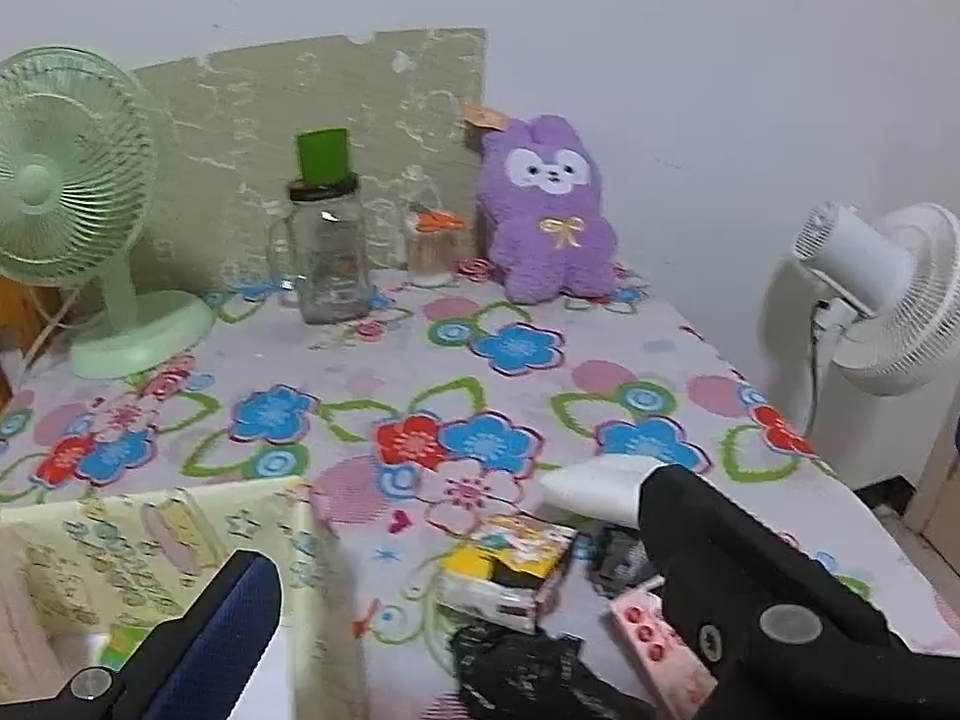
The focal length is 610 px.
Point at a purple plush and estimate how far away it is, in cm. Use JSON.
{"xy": [554, 240], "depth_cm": 60.5}
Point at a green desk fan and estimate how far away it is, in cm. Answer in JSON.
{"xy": [53, 161], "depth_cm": 34.7}
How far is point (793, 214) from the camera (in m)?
0.833
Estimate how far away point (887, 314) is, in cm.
70.2
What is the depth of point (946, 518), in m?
1.172
